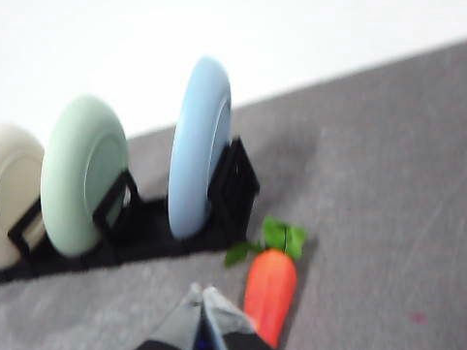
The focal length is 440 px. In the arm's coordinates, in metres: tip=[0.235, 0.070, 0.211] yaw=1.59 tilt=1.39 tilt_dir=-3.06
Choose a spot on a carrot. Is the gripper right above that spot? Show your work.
Carrot: pixel (271, 278)
Going straight down, the gripper lands: below the picture
Gap right in the picture ~ 0.005 m
Gap up in the picture ~ 0.186 m
Picture right, in the arm's axes = (cos(yaw), sin(yaw)) = (cos(1.59), sin(1.59)) = (-0.019, 1.000)
Picture up, in the arm's axes = (-sin(yaw), cos(yaw)) = (-1.000, -0.019)
Move = gap right * picture right + gap up * picture up = 0.005 * (-0.019, 1.000) + 0.186 * (-1.000, -0.019) = (-0.186, 0.001) m
Goal = tip + move = (0.235, 0.070) + (-0.186, 0.001) = (0.049, 0.071) m
Distance to move = sqrt((-0.186)**2 + 0.001**2) = 0.186 m
Lined up (within 0.02 m)? 0.186 >= 0.02, so no
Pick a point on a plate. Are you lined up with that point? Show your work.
Plate: pixel (202, 126)
Going straight down, the gripper lands: below the picture
Gap right in the picture ~ -0.017 m
Gap up in the picture ~ 0.276 m
Picture right, in the arm's axes = (cos(yaw), sin(yaw)) = (cos(1.59), sin(1.59)) = (-0.019, 1.000)
Picture up, in the arm's axes = (-sin(yaw), cos(yaw)) = (-1.000, -0.019)
Move = gap right * picture right + gap up * picture up = -0.017 * (-0.019, 1.000) + 0.276 * (-1.000, -0.019) = (-0.276, -0.022) m
Goal = tip + move = (0.235, 0.070) + (-0.276, -0.022) = (-0.041, 0.048) m
Distance to move = sqrt((-0.276)**2 + (-0.022)**2) = 0.277 m
Lined up (within 0.02 m)? 0.277 >= 0.02, so no
